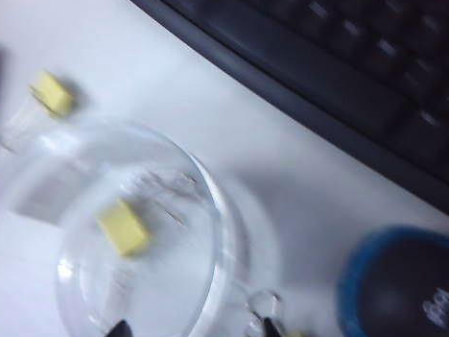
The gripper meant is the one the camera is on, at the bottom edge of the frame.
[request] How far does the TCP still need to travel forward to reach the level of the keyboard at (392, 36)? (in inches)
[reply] About 5.5 inches along the axis.
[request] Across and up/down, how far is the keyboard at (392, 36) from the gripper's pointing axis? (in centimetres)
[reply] Move 7.6 centimetres right and 2.3 centimetres up.
